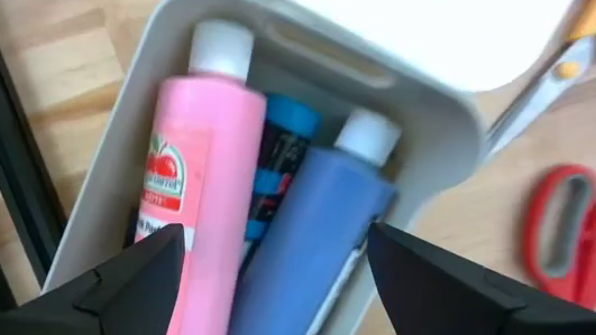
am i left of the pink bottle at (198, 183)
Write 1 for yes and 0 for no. 0
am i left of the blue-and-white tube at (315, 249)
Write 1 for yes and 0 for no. 1
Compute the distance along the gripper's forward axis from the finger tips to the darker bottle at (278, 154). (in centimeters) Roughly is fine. The darker bottle at (278, 154) is 8 centimeters ahead.
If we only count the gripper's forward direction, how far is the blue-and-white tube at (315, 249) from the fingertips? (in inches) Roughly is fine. Approximately 2 inches.
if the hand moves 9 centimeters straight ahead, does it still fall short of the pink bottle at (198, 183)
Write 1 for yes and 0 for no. 0
